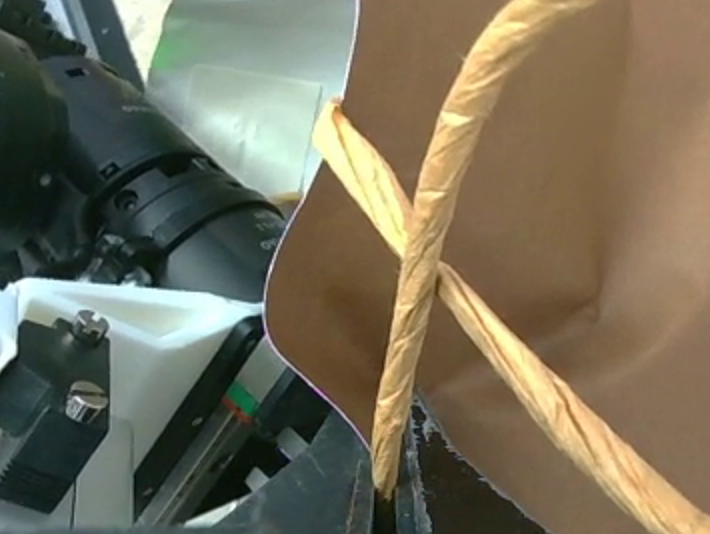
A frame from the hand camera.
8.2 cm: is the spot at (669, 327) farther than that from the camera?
yes
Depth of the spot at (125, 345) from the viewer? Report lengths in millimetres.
150 mm
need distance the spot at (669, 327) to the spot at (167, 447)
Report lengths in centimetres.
11.4 cm
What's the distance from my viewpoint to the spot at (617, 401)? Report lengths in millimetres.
172 mm
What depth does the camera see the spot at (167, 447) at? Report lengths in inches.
6.3 in
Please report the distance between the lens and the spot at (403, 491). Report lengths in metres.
0.092 m
